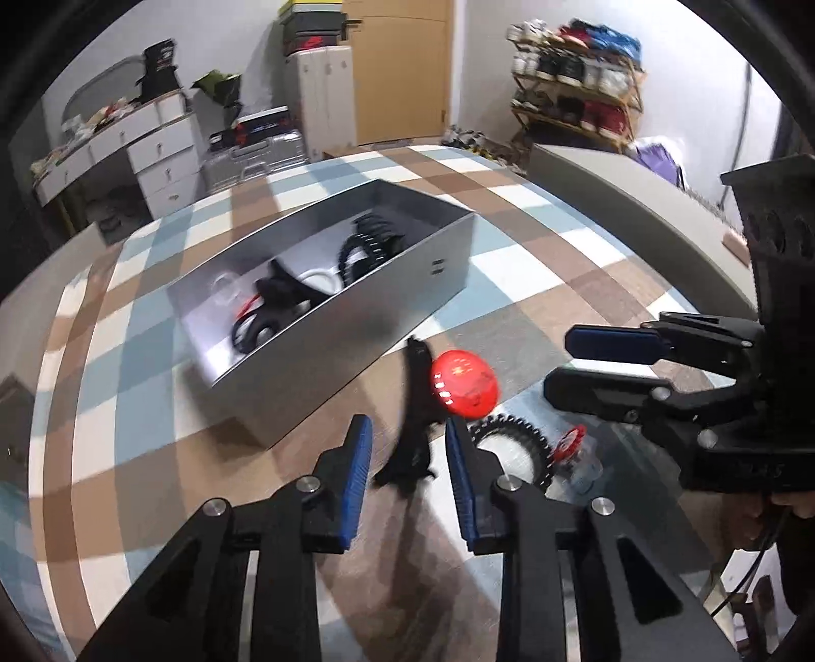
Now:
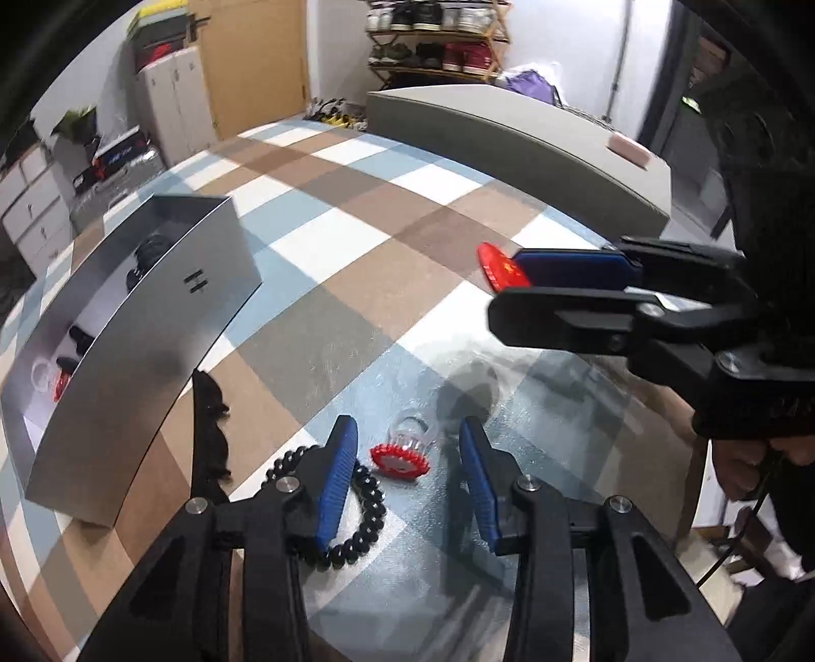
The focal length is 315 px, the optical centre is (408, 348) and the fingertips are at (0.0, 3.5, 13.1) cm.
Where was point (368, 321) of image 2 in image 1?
[552, 343]
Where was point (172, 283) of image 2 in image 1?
[424, 261]
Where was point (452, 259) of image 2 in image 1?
[607, 313]
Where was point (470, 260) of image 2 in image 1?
[619, 317]
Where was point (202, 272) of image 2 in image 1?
[444, 261]
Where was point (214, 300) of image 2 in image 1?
[436, 286]
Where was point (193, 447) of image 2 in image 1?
[406, 398]
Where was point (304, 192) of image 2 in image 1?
[489, 221]
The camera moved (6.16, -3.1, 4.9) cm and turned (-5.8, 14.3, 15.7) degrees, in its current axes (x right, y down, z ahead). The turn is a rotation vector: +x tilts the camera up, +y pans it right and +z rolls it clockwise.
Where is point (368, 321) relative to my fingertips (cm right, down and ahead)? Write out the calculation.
Same point in image 1: (552, 343)
Lens distortion: too large to triangulate
Estimated depth ≈ 16.9 cm
Right of the camera = (x − centre x) × depth ÷ focal length = (368 − 408) × 16.9 ÷ 315 = -2.1 cm
Down from the camera = (y − centre y) × depth ÷ focal length = (321 − 348) × 16.9 ÷ 315 = -1.4 cm
Offset = (right, down, depth) − fingertips = (-2.1, -1.4, 16.9) − (0.0, 3.5, 13.1) = (-2.1, -4.9, 3.8) cm
Is that point where the fingertips would close? no
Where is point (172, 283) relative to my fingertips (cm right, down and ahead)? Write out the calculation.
Same point in image 1: (424, 261)
Lens distortion: too large to triangulate
Estimated depth ≈ 11.3 cm
Right of the camera ≈ -10.9 cm
Down from the camera ≈ -3.0 cm
Offset = (right, down, depth) − fingertips = (-10.9, -3.0, 11.3) − (0.0, 3.5, 13.1) = (-10.9, -6.5, -1.8) cm
Is that point where the fingertips would close? no
